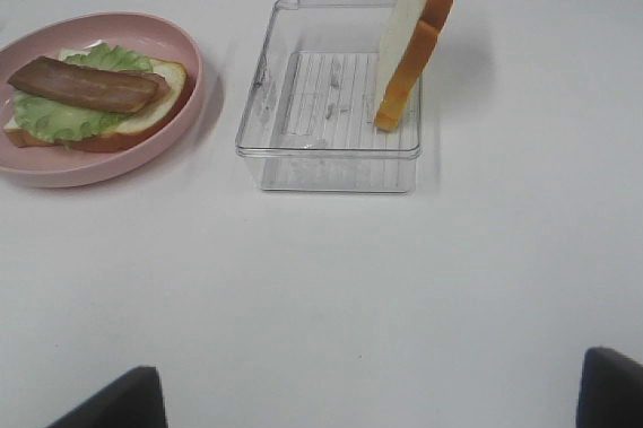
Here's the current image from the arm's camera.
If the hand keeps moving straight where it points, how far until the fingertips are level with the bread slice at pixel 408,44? 12.3 inches in the pointing direction.
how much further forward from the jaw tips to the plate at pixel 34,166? The plate at pixel 34,166 is 13.7 inches ahead.
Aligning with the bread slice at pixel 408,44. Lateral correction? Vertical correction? 1.5 inches right and 2.6 inches up.
